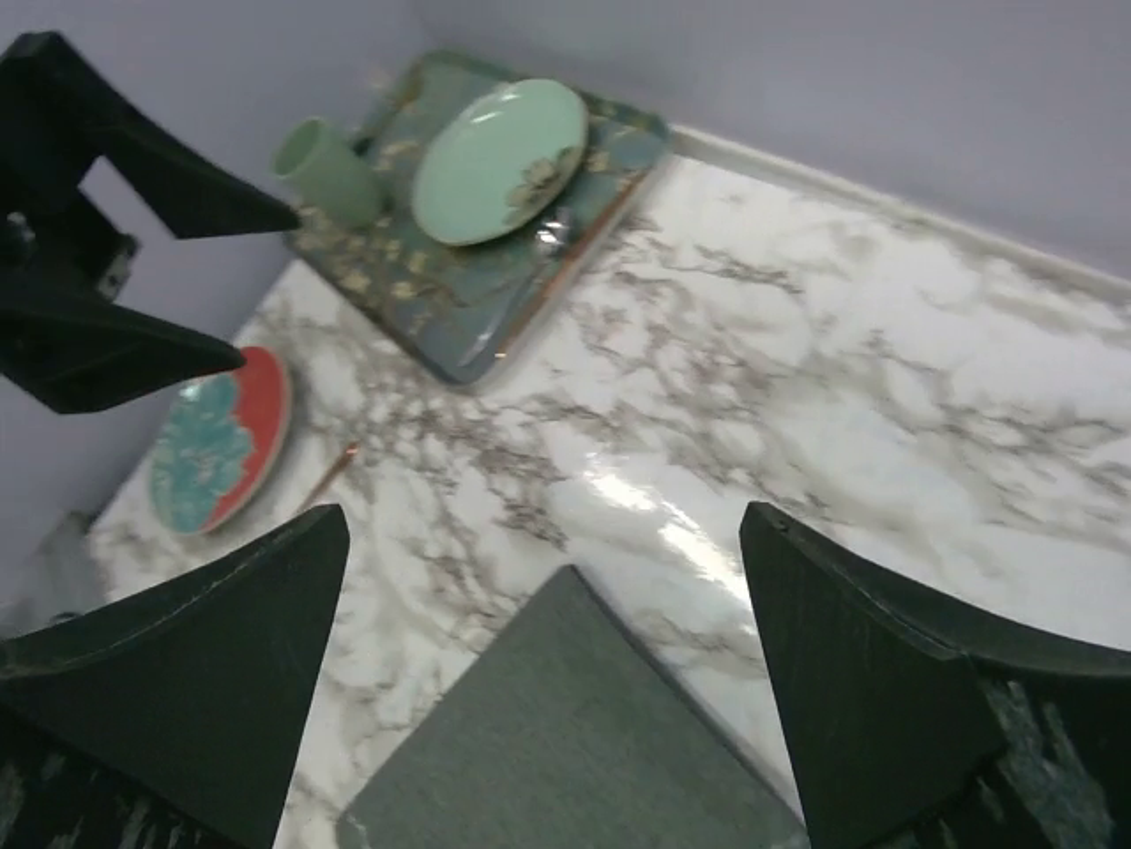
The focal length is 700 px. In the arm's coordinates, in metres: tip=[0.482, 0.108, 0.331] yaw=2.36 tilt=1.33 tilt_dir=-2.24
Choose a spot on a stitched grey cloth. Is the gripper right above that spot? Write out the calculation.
Stitched grey cloth: at (562, 743)
Where the gripper would land: (784, 667)
Offset right in the picture: about -0.149 m
Offset up in the picture: about -0.040 m
Picture right, in the arm's axes = (cos(yaw), sin(yaw)) = (cos(2.36), sin(2.36)) = (-0.710, 0.704)
Picture up, in the arm's axes = (-sin(yaw), cos(yaw)) = (-0.704, -0.710)
Move = offset right * picture right + offset up * picture up = -0.149 * (-0.710, 0.704) + (-0.040) * (-0.704, -0.710) = (0.134, -0.076) m
Goal = tip + move = (0.482, 0.108) + (0.134, -0.076) = (0.616, 0.032) m
Length of the move = sqrt(0.134^2 + (-0.076)^2) = 0.154 m
Lined up (within 0.02 m)? 0.154 >= 0.02, so no
